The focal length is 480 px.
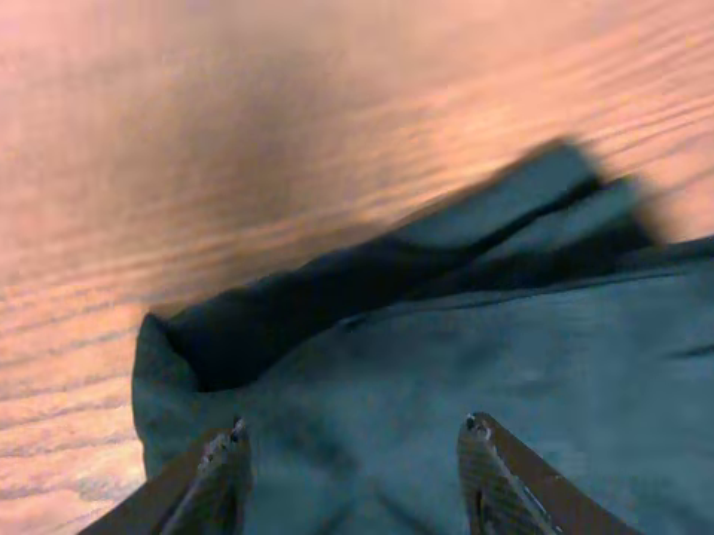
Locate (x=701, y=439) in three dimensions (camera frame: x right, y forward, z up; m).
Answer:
(0.132, 0.183, -0.066)

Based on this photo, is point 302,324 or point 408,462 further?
point 302,324

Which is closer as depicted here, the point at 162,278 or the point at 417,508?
the point at 417,508

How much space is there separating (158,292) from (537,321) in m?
0.147

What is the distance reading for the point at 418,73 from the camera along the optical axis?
0.728 feet

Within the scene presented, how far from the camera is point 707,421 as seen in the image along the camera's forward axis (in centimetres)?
18.3

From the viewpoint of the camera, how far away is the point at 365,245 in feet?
0.685

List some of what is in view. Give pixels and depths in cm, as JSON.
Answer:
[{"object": "dark cloth", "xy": [546, 357], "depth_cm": 17.5}]

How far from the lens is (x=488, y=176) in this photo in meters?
0.221

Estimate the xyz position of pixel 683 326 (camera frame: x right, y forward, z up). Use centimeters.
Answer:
(12.1, 17.8, -2.2)

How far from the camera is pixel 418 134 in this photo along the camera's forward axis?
218 millimetres

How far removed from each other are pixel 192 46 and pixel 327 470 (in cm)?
18.2

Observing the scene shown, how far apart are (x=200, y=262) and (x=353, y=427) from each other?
9.2cm

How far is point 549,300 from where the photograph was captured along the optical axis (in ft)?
0.573

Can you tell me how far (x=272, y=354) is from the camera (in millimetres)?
200

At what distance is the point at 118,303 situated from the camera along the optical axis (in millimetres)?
192

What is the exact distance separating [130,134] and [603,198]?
21.1 cm

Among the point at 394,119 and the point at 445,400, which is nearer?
the point at 445,400
